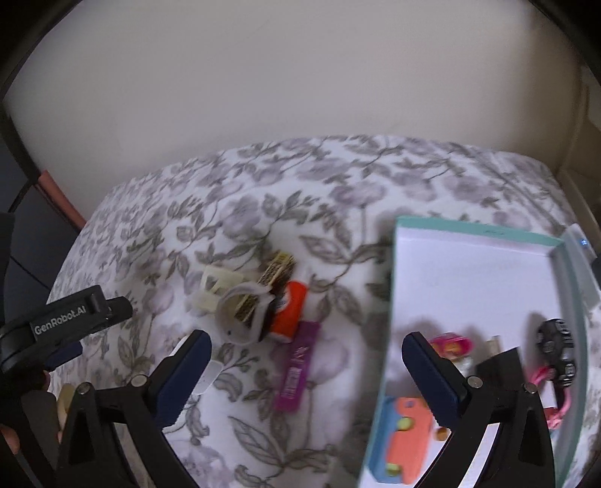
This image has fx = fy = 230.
Which is nearest the camera out of the spot at [459, 333] and the spot at [307, 100]? The spot at [459, 333]
Which is nearest the camera out of the spot at [211, 214] and the spot at [378, 314]? The spot at [378, 314]
Which is nearest the camera out of the spot at [494, 321] and the spot at [398, 145]? The spot at [494, 321]
